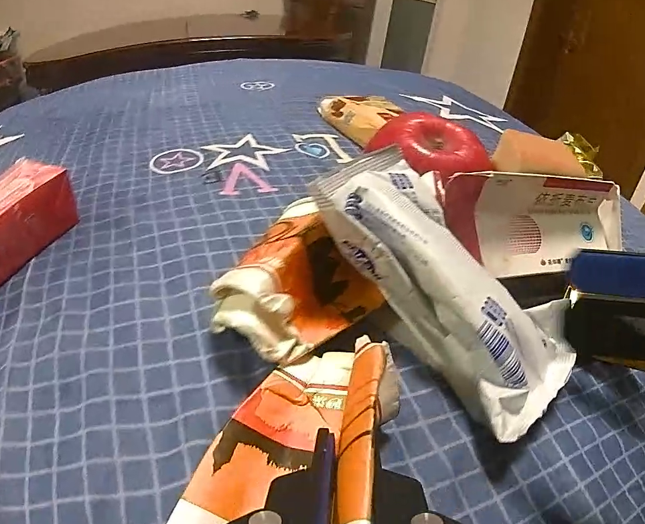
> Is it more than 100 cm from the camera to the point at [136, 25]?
yes
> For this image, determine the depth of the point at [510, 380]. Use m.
Roughly 0.136 m.
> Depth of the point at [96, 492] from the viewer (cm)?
About 10.6 cm.
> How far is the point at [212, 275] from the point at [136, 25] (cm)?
That's roughly 165.6 cm.
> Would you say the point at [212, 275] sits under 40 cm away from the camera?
yes
